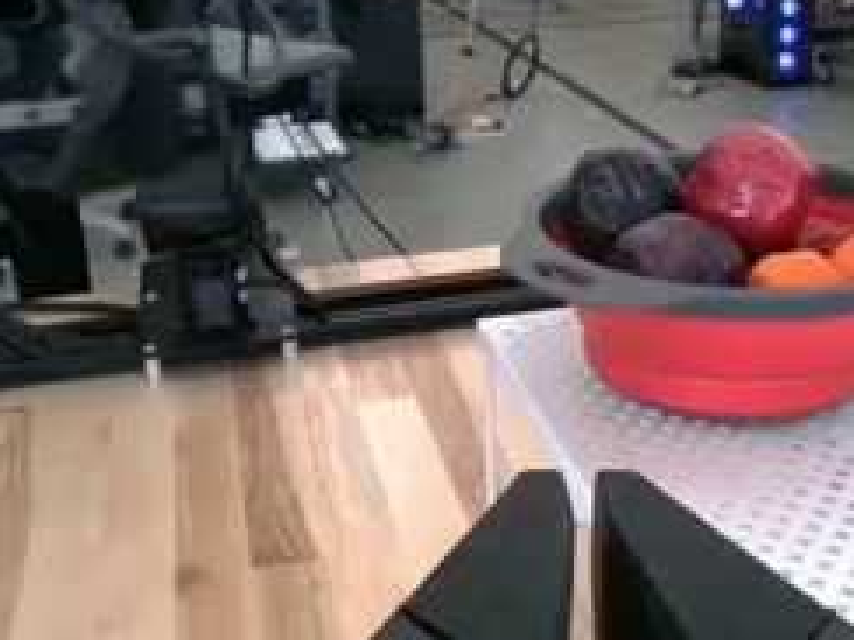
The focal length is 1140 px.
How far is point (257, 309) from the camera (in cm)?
93.1
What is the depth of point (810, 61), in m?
5.013
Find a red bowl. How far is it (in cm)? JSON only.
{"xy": [708, 351], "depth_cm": 47.9}
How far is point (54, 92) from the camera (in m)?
0.508
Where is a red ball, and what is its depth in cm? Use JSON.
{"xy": [747, 190], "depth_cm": 51.3}
